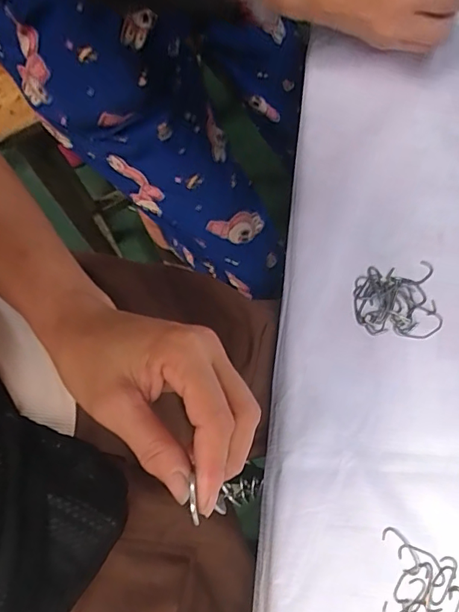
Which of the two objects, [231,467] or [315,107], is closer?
[231,467]

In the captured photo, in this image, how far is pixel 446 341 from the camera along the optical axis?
13.23 inches

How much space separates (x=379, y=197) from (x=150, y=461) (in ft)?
0.935

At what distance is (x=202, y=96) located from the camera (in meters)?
0.656

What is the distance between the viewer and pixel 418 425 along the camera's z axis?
0.314 m

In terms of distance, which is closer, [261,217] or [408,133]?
[408,133]

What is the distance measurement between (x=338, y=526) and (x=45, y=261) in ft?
0.795

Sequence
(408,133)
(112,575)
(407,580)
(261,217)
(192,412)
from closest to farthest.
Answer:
1. (192,412)
2. (407,580)
3. (112,575)
4. (408,133)
5. (261,217)

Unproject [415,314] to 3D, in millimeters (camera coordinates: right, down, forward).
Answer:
(143, 7, 348)

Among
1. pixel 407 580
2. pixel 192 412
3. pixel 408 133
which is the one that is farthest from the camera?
pixel 408 133

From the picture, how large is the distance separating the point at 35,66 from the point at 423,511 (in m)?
0.592

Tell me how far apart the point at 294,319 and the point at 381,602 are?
0.215 m

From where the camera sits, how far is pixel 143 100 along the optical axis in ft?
1.958

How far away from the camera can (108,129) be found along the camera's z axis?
61.7 centimetres

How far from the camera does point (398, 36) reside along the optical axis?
1.251ft

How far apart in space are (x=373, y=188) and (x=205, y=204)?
0.300 meters

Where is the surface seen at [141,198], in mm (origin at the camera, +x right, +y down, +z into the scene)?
(-104, -127, 679)

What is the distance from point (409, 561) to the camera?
11.05 inches

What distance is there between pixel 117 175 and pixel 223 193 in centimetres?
13.3

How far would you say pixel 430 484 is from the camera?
297 millimetres

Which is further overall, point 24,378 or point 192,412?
point 24,378

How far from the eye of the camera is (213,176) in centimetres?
66.0

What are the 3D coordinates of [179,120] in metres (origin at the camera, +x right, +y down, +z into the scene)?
(-0.049, -0.204, 0.628)
